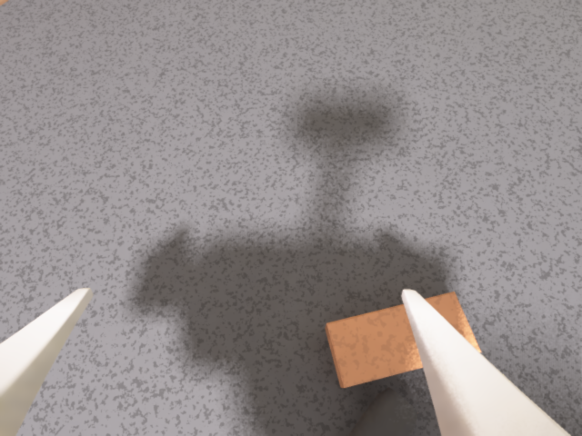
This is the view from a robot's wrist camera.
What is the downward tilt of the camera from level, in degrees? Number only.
65
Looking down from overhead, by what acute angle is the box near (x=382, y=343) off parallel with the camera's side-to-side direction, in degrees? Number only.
13
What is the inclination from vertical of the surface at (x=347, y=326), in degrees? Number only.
90
